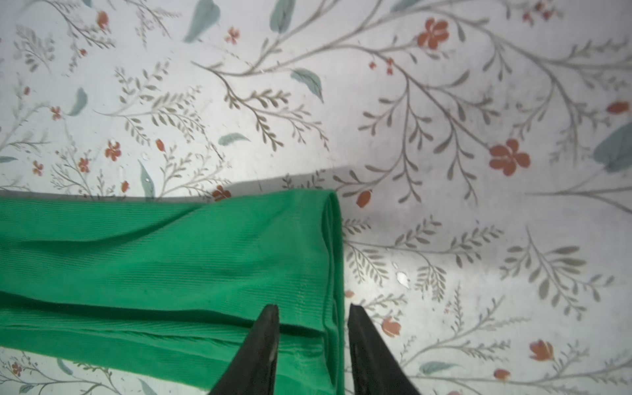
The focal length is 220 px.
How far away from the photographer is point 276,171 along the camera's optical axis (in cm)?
15.1

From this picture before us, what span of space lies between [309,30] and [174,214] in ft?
0.488

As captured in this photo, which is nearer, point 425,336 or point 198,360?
point 425,336

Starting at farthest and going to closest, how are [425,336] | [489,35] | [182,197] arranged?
[182,197], [425,336], [489,35]

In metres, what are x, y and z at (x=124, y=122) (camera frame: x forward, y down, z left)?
(0.176, -0.052, 0.152)

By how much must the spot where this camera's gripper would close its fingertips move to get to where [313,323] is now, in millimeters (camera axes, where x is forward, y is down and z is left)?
(30, 19, 0)

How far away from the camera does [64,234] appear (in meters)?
0.187

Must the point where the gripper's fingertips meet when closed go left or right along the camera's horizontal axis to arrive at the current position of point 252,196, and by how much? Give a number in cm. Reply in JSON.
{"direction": "left", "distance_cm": 3.9}

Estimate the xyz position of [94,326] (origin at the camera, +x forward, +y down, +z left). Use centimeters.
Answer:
(18.0, 10.3, 18.0)

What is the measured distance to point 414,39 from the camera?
0.125 m

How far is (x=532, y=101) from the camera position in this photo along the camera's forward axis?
11.5cm

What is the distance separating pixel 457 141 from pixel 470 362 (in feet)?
0.413

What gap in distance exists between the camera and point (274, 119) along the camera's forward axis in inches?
5.82

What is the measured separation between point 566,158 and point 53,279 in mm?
362

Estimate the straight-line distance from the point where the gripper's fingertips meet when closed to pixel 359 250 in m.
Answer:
0.060

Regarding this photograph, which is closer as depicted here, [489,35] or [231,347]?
[489,35]

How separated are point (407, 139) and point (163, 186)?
18.0 cm

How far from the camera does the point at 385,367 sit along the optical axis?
0.203ft

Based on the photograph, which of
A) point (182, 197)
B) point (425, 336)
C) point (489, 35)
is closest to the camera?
point (489, 35)

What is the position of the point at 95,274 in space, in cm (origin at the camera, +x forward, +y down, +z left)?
(17.1, 5.9, 17.0)

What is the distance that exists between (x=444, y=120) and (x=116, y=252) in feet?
0.789

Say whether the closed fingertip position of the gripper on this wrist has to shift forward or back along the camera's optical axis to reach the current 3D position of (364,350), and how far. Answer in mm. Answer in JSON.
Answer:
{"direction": "back", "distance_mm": 25}

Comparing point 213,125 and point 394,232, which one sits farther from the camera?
point 213,125

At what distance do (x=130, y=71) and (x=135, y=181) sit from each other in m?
0.080

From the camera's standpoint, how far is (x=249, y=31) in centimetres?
14.6

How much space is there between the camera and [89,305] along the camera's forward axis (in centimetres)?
18.8

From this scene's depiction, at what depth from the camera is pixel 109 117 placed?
7.04 inches
